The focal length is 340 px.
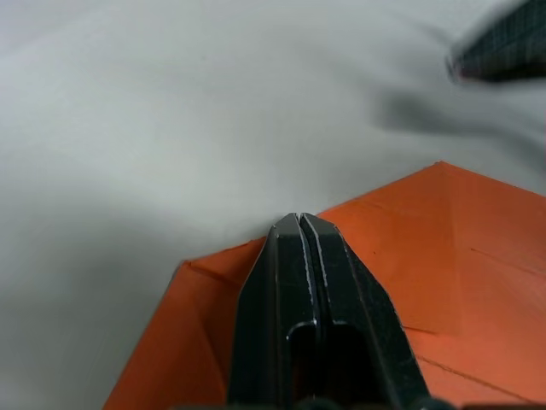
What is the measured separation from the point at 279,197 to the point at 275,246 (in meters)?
0.039

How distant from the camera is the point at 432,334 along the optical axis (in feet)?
0.275

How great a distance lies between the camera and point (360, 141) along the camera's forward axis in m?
0.127

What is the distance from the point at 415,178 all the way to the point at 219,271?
0.251 ft

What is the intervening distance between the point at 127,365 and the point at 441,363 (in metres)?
0.075

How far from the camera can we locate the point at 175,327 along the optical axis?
3.11 inches

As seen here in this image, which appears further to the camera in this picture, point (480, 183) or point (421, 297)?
point (480, 183)

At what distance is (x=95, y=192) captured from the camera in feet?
0.331

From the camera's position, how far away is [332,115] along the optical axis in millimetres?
133

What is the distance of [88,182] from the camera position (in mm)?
103

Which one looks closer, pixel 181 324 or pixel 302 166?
pixel 181 324

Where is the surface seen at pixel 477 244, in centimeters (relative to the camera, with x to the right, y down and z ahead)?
(6.2, 1.2, 10.2)

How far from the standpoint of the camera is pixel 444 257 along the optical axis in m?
0.097

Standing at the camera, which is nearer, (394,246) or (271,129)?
(394,246)

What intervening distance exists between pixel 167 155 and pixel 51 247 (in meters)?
0.043

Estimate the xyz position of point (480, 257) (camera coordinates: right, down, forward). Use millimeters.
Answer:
(62, 16, 99)

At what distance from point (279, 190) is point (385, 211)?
0.034m

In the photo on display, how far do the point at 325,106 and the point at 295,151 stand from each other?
2.8 cm

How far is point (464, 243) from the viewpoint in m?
0.101

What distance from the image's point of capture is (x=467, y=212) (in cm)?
10.8

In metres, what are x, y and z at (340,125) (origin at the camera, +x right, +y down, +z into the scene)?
(0.026, -0.031, 0.131)
